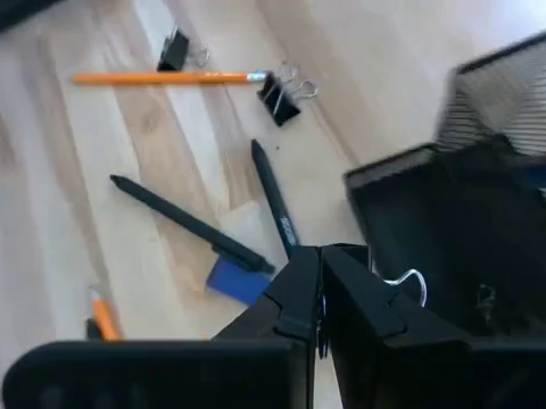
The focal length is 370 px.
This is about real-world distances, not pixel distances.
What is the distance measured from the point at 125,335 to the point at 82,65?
22.6cm

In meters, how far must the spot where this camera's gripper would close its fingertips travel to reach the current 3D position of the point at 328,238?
0.117

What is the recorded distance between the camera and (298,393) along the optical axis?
3.7cm

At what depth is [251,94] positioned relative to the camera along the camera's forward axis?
26.8cm

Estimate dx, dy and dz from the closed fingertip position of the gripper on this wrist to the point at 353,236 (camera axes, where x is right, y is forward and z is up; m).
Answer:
(0.032, 0.112, -0.001)

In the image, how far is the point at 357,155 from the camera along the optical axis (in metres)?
0.235

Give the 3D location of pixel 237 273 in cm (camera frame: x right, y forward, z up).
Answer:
(-2.2, 22.8, -4.2)

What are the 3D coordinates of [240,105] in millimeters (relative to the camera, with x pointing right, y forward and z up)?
(-23, 268, 71)

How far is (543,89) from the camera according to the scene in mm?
148

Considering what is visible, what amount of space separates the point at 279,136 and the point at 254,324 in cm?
20.1

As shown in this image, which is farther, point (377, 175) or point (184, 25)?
point (184, 25)

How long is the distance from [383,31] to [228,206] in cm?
16.4

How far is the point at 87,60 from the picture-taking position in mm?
318

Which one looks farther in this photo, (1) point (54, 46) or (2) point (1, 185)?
(1) point (54, 46)

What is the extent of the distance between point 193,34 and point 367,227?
0.209 meters

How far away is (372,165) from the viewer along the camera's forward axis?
0.699ft

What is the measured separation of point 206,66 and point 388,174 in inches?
6.45

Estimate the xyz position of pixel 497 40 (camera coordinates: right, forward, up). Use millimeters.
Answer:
(148, 235, 108)

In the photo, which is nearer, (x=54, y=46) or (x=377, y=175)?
(x=377, y=175)

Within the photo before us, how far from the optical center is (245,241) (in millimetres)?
237

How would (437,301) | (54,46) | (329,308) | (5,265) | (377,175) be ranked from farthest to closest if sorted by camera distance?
(54,46), (5,265), (377,175), (437,301), (329,308)

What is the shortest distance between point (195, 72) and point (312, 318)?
26.1 centimetres

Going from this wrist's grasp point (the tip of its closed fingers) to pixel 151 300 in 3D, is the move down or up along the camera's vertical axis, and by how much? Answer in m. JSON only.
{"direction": "down", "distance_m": 0.043}

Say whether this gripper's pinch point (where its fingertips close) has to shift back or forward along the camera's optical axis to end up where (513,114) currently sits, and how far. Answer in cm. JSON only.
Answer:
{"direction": "forward", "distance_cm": 4.9}

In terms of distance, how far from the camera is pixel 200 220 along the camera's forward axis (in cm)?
24.3

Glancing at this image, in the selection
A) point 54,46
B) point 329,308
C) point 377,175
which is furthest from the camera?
point 54,46

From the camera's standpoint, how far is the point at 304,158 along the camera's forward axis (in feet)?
0.799
